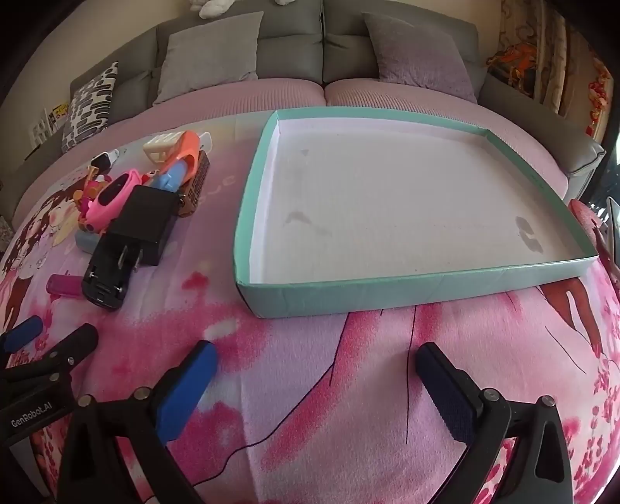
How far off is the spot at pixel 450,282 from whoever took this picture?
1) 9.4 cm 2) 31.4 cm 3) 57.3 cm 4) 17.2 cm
1

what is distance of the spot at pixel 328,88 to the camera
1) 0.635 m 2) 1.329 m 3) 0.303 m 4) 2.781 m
1

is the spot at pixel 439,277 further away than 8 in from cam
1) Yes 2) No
2

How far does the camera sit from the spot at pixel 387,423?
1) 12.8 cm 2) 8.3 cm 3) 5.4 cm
2

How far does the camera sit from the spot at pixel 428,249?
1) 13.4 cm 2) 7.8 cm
1

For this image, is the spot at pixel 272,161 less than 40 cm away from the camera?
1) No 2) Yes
2

